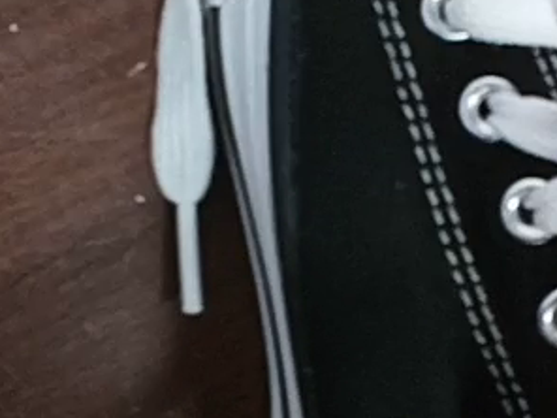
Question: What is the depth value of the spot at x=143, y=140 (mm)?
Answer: About 108 mm.

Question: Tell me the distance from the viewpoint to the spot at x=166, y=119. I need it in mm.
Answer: About 107 mm.

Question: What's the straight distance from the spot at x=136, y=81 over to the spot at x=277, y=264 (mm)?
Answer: About 42 mm.

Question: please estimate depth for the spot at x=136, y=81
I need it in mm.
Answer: About 108 mm.

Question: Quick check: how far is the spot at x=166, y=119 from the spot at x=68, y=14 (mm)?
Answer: About 26 mm.

